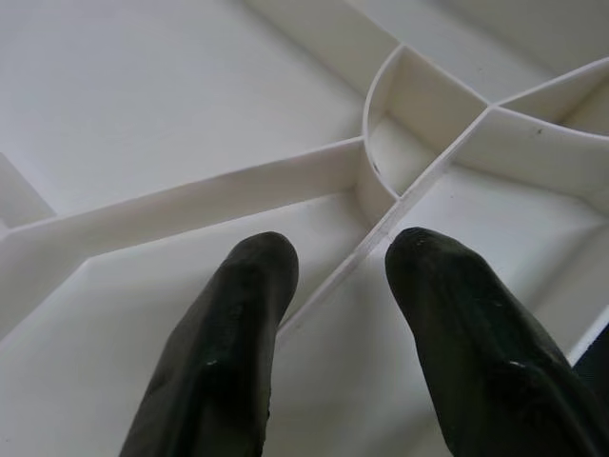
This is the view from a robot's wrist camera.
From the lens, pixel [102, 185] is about 144mm away.
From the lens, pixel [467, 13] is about 159mm away.
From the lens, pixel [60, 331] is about 131mm away.
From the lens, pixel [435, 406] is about 70mm away.
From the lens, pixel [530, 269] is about 121mm away.
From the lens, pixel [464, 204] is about 130mm away.
